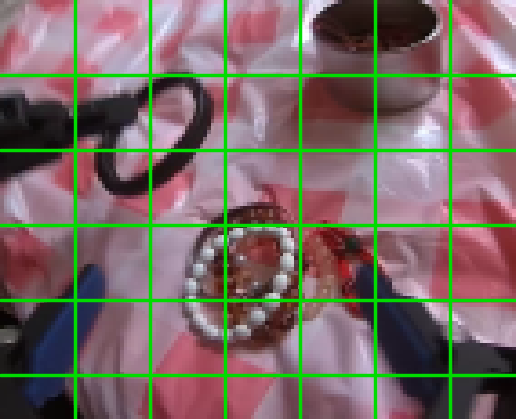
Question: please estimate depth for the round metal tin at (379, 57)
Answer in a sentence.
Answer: From where the picture was taken, the round metal tin at (379, 57) is about 17.1 centimeters away.

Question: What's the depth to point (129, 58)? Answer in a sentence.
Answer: Point (129, 58) sits 35.5 centimeters from the camera.

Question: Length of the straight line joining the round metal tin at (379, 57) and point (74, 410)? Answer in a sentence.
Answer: Point (74, 410) lies at a distance from the round metal tin at (379, 57) of about 29.6 centimeters.

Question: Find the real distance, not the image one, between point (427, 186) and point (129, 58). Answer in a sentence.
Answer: From point (427, 186) to point (129, 58) it is 36.1 centimeters.

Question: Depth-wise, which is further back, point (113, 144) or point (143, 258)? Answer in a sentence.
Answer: Ranking point (113, 144) and point (143, 258) by depth, the farther comes out as point (143, 258).

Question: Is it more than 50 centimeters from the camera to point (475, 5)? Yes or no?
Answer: No.

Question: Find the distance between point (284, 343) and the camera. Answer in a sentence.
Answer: The estimated depth of point (284, 343) from the camera is 14.5 centimeters.

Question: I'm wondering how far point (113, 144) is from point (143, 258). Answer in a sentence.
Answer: The vector from point (143, 258) to point (113, 144) has a length of 7.1 centimeters.

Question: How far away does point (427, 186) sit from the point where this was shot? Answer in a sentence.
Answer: The depth of point (427, 186) is 16.5 centimeters.

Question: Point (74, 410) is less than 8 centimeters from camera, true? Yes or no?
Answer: No.

